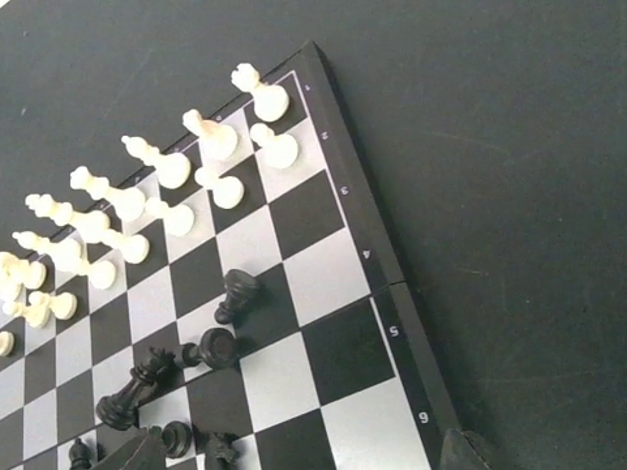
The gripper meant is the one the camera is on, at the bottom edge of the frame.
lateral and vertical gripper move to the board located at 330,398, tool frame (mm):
11 right / 49 down
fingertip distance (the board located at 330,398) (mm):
94
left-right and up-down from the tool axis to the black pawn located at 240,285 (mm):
25 left / 22 down
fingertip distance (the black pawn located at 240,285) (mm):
124
